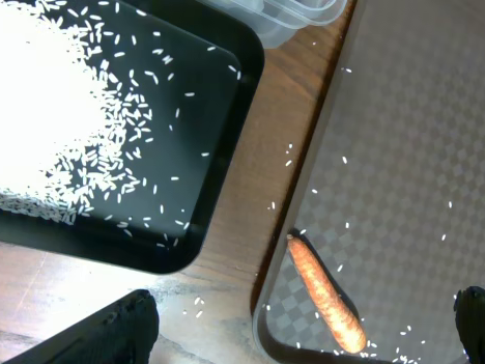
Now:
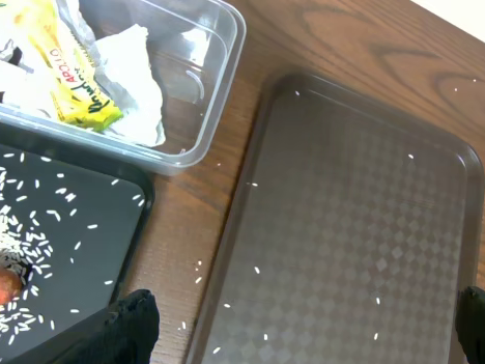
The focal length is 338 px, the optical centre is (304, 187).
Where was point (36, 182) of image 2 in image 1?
[133, 38]
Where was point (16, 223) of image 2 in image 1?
[115, 81]
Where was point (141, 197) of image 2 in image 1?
[237, 69]
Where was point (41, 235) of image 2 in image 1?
[141, 98]
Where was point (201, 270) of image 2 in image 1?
[291, 153]
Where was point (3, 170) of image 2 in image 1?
[99, 20]
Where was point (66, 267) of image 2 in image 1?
[166, 133]
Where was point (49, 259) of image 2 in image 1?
[149, 123]
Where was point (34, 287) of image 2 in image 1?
[137, 150]
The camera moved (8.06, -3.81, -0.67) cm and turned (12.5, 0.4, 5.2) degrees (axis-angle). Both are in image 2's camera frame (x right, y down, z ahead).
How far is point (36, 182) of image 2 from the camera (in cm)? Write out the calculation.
In image 1: (133, 38)
Lens distortion: small
Without the rotation = (133, 38) rotated by (-12.5, -0.4, -5.2) degrees = (132, 134)
Parallax in x = 132 - 36 = 96 px
Pixels from centre = 132 - 304 = -172 px
Depth = (focal length * move right - pixels from centre * move ahead) / parallax = (338 * 8.06 - (-172) * (-0.67)) / 96 = (2724.28 - 115.24) / 96 = 2609.04 / 96 = 27.2 cm
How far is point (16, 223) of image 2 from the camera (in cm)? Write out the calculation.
In image 1: (115, 81)
Lens distortion: small
Without the rotation = (115, 81) rotated by (-12.5, -0.4, -5.2) degrees = (114, 174)
Parallax in x = 114 - 16 = 98 px
Pixels from centre = 114 - 304 = -190 px
Depth = (focal length * move right - pixels from centre * move ahead) / parallax = (338 * 8.06 - (-190) * (-0.67)) / 98 = (2724.28 - 127.3) / 98 = 2596.98 / 98 = 26.5 cm
